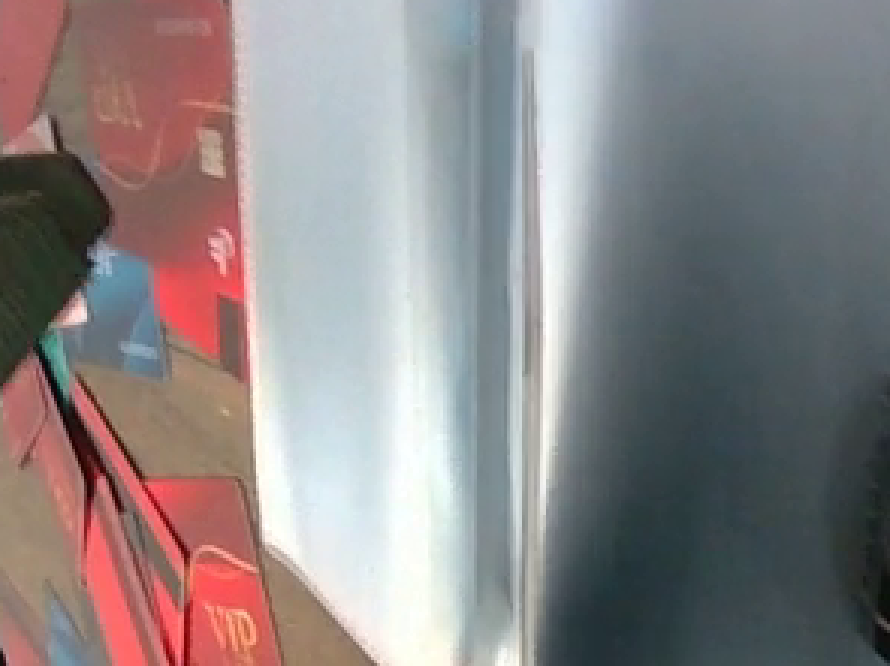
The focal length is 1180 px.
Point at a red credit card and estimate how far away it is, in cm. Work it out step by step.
Location: (158, 52)
Edges: (152, 5), (170, 330)
Size in the image = sqrt((170 - 152)^2 + (330 - 5)^2) = 325 px
True size: about 6.7 cm
Distance = focal length * true size / size in the image = 1180 * 6.7 / 325 = 24.3 cm
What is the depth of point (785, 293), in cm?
9.1
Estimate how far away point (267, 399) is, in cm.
18.2
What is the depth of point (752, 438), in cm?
9.6
